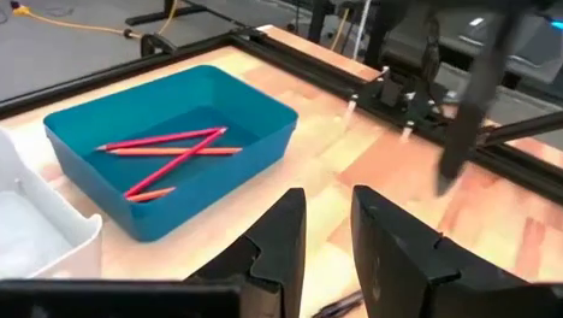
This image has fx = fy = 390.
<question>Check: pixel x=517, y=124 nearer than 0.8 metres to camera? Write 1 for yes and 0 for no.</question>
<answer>1</answer>
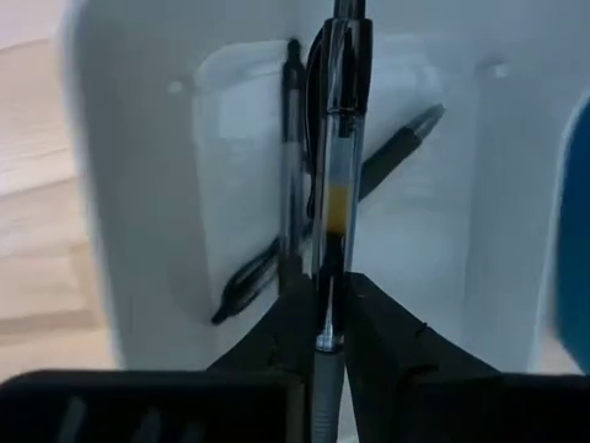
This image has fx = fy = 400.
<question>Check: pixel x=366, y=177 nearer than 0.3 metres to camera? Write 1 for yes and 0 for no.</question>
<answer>1</answer>
